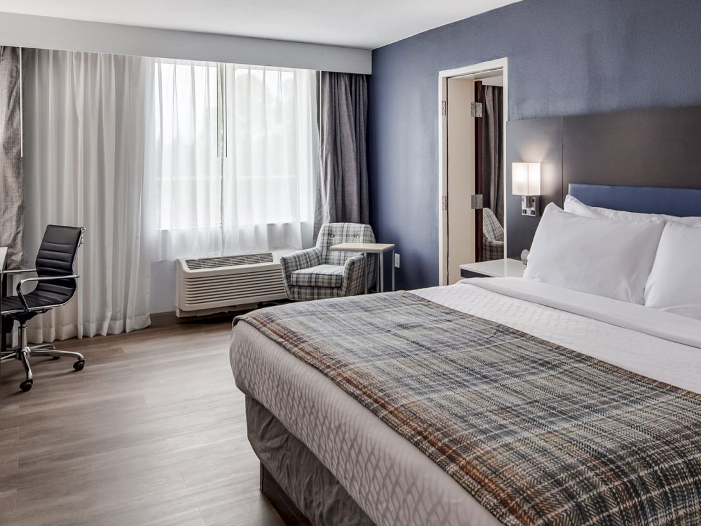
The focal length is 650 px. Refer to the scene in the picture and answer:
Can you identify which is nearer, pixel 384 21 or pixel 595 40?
pixel 595 40

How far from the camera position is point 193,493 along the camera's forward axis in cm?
293

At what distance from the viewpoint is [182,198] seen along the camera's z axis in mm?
5989

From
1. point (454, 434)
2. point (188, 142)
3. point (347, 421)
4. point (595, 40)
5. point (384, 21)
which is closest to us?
point (454, 434)

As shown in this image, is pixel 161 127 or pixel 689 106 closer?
pixel 689 106

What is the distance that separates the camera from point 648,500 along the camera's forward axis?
1.33 metres

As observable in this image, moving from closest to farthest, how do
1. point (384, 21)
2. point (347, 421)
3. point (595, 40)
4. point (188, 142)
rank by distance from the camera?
point (347, 421) < point (595, 40) < point (384, 21) < point (188, 142)

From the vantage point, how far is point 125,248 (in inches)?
226

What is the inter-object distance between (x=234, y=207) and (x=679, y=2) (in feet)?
13.7

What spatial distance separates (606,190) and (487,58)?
1.60 m

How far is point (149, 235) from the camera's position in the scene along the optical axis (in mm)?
5884

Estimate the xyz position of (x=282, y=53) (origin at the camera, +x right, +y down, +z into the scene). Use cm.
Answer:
(-59, -189, 594)

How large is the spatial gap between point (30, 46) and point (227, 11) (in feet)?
4.96

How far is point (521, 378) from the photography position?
1.98 m

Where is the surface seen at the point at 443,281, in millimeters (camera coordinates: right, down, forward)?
(796, 155, 5480)

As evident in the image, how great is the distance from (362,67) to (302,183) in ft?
4.18

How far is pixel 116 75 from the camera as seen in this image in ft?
18.2

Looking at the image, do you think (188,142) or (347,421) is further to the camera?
(188,142)

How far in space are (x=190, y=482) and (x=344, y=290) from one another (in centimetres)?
268

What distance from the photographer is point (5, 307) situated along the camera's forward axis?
445 cm

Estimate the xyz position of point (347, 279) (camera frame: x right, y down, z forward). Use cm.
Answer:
(0, 14, 553)

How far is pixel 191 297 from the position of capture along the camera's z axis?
19.1 ft

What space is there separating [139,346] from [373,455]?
155 inches
